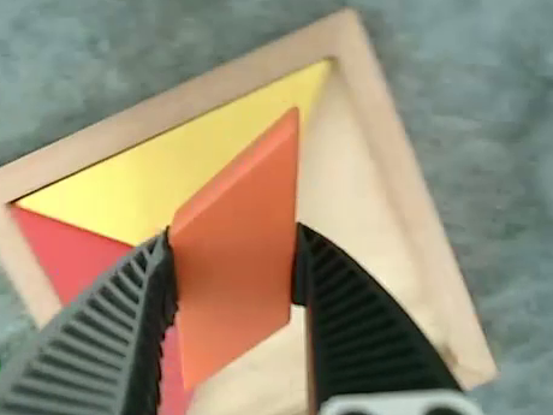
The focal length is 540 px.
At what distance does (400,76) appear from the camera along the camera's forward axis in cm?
16.2

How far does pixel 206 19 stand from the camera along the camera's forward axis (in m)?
0.154

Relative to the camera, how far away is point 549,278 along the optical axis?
0.181 metres

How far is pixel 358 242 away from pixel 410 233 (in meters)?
0.016

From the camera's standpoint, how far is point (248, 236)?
12.0cm

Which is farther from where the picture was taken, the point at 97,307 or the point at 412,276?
the point at 412,276

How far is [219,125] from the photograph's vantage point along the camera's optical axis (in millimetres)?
153

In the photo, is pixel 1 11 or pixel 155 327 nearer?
pixel 155 327

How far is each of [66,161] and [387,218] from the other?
0.097 m

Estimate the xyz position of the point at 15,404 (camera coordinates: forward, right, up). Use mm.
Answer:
(78, -38, -28)

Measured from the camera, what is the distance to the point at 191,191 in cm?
15.7

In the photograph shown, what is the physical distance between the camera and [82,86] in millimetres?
156

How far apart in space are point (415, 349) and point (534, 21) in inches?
4.58

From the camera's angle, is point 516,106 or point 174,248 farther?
point 516,106

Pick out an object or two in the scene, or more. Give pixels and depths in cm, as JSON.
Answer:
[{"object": "tray", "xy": [398, 173], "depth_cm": 16.5}]

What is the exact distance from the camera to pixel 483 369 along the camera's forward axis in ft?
0.580

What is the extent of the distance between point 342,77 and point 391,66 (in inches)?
0.69

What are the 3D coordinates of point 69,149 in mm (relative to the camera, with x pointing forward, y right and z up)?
(151, -59, 16)
